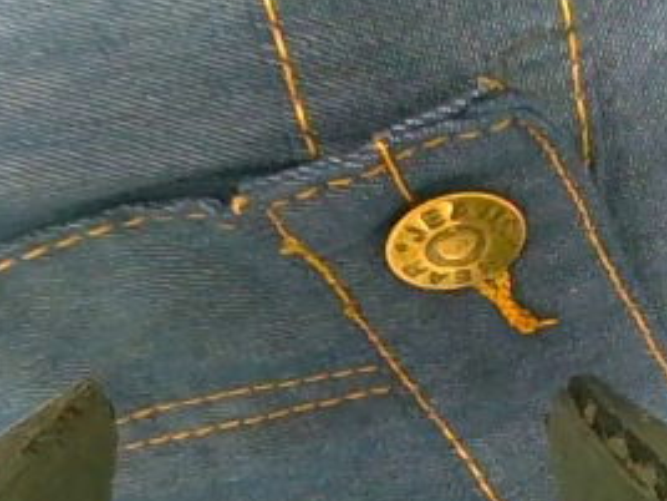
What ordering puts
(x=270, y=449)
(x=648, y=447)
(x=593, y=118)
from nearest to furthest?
(x=648, y=447)
(x=593, y=118)
(x=270, y=449)

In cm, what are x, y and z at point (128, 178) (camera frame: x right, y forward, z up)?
(-3.0, 14.5, 1.1)

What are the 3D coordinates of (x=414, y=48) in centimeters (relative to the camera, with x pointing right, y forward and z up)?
(1.1, 13.4, 2.8)

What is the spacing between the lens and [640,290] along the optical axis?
14.9 centimetres

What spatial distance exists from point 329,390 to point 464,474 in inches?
1.13

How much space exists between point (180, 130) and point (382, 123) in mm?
29

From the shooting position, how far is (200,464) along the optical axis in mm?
172

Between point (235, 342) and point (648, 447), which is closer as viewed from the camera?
point (648, 447)

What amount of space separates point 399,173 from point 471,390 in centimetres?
4.2

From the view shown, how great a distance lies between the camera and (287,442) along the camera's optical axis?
0.17 meters

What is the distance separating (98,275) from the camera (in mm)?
151

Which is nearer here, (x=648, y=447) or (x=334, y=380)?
(x=648, y=447)

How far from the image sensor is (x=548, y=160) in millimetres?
138

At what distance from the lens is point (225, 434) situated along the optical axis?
16.8 centimetres

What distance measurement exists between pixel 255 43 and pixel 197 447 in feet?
0.24

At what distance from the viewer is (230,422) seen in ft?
0.55

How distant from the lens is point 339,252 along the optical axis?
0.15m

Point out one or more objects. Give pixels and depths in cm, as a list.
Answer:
- tan button (454,243): 14.3 cm
